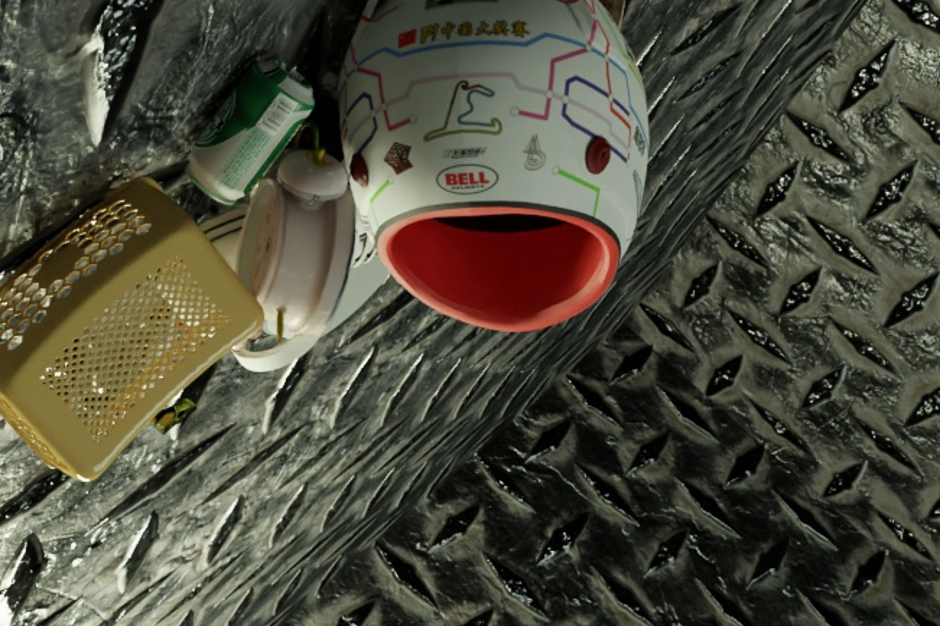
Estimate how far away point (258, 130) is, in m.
0.907
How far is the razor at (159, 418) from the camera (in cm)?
118.1
